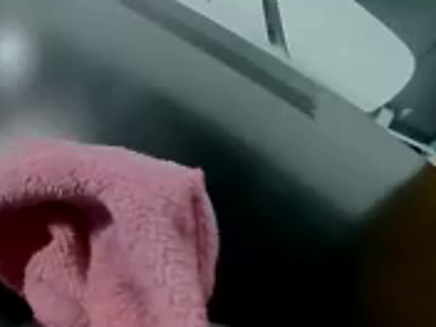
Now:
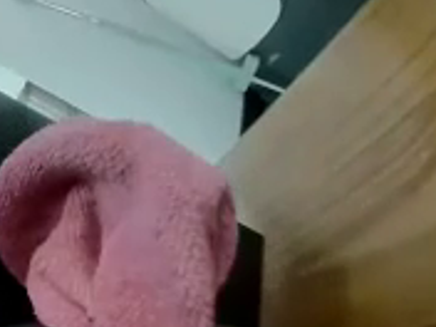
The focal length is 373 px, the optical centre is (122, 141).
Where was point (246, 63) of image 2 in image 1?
[380, 115]
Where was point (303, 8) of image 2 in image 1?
[434, 68]
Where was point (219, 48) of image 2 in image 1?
[354, 101]
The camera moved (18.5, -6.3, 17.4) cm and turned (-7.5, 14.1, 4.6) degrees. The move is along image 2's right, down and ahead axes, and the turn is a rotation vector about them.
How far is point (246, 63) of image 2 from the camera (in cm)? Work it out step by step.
In image 1: (380, 115)
Lens distortion: too large to triangulate
Depth by eye ≈ 114.6 cm
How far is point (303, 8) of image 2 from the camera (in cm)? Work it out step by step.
In image 1: (434, 68)
Lens distortion: too large to triangulate
Depth by eye ≈ 96.3 cm
